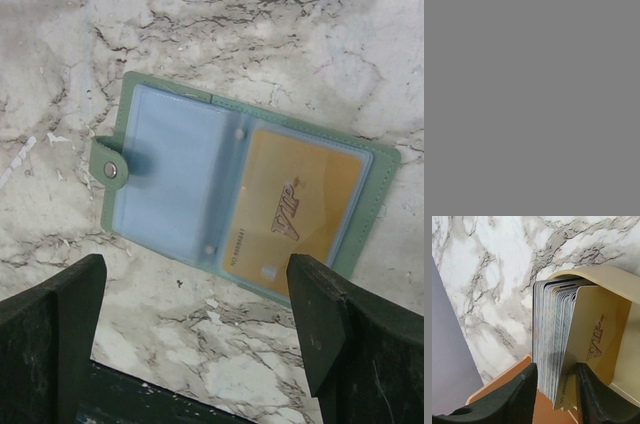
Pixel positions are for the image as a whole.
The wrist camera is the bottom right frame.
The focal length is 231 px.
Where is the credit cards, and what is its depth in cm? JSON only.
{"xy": [550, 330], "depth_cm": 13.9}
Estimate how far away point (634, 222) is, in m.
0.146
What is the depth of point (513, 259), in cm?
23.9
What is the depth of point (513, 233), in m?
0.226
